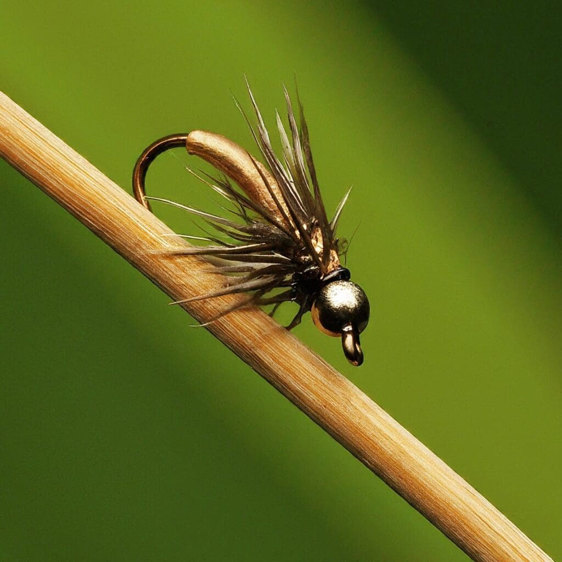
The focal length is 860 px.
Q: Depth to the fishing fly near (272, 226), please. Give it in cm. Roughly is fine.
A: 4cm from the camera.
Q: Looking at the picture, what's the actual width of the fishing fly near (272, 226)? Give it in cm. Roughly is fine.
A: I'd put it at 1cm.
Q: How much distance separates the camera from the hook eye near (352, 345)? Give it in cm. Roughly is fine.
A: Approximately 4cm.
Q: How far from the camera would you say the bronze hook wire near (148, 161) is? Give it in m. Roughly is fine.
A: The camera is 0.04m from the bronze hook wire near (148, 161).
